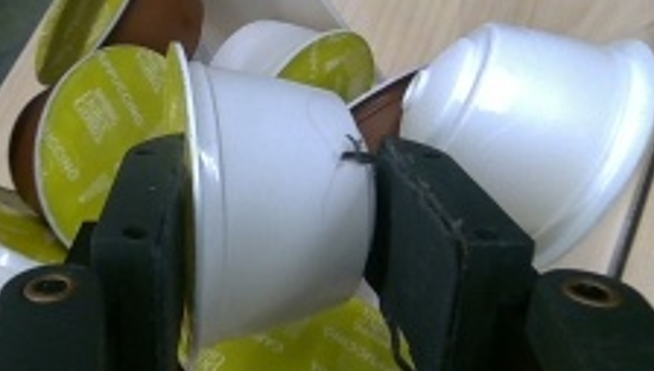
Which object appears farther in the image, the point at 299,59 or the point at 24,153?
the point at 299,59

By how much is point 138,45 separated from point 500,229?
0.351 ft

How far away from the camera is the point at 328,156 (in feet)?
0.327

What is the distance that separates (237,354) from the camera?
137 millimetres

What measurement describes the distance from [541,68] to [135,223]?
0.276ft

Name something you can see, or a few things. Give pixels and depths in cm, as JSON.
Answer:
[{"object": "white coffee capsule", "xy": [272, 208], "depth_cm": 9.3}]

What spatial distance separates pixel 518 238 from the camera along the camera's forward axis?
79mm

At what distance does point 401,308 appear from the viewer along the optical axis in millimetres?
94

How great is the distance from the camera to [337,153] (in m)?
0.101

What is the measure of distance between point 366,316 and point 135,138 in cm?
6.7

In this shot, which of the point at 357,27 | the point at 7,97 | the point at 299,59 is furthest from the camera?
the point at 7,97

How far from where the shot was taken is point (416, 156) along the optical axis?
0.323ft

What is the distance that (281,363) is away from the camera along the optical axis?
0.449 ft

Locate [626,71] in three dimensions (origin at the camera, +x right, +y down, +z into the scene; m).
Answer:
(0.055, -0.021, 0.127)

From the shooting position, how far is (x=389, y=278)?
9.9cm

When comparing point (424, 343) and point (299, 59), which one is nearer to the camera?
point (424, 343)

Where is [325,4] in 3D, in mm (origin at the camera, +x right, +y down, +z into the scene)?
(-1, -51, 180)
